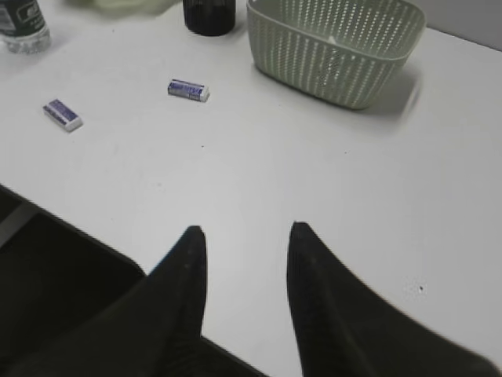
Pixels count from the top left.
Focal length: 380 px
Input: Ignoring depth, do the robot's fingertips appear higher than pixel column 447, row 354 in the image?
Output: yes
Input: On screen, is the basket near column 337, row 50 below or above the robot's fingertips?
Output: above
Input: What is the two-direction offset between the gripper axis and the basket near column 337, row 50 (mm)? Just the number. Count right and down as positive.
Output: (104, -21)
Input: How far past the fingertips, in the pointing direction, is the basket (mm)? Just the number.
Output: 340
